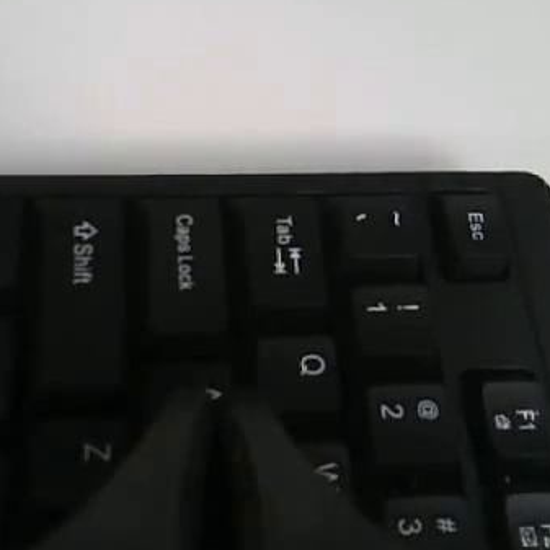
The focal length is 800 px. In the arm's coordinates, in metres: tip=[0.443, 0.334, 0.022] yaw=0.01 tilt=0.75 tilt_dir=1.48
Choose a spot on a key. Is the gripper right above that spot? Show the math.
Key: pixel (80, 337)
Going straight down, the gripper lands at: (194, 503)
Error right in the picture ≈ -0.022 m
Error up in the picture ≈ 0.025 m
Picture right, in the arm's axes = (cos(yaw), sin(yaw)) = (cos(0.01), sin(0.01)) = (1.000, 0.010)
Picture up, in the arm's axes = (-sin(yaw), cos(yaw)) = (-0.010, 1.000)
Move = error right · picture right + error up · picture up = -0.022 · (1.000, 0.010) + 0.025 · (-0.010, 1.000) = (-0.022, 0.025) m
Goal = tip + move = (0.443, 0.334) + (-0.022, 0.025) = (0.421, 0.359) m
Length of the move = √((-0.022)² + 0.025²) = 0.033 m
Lined up (within 0.02 m)? 0.033 ≥ 0.02, so no
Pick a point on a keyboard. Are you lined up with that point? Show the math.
Keyboard: pixel (15, 325)
Going straight down, the gripper lands at: (194, 503)
Error right in the picture ≈ -0.033 m
Error up in the picture ≈ 0.027 m
Picture right, in the arm's axes = (cos(yaw), sin(yaw)) = (cos(0.01), sin(0.01)) = (1.000, 0.010)
Picture up, in the arm's axes = (-sin(yaw), cos(yaw)) = (-0.010, 1.000)
Move = error right · picture right + error up · picture up = -0.033 · (1.000, 0.010) + 0.027 · (-0.010, 1.000) = (-0.033, 0.027) m
Goal = tip + move = (0.443, 0.334) + (-0.033, 0.027) = (0.410, 0.361) m
Length of the move = √((-0.033)² + 0.027²) = 0.043 m
Lined up (within 0.02 m)? 0.043 ≥ 0.02, so no
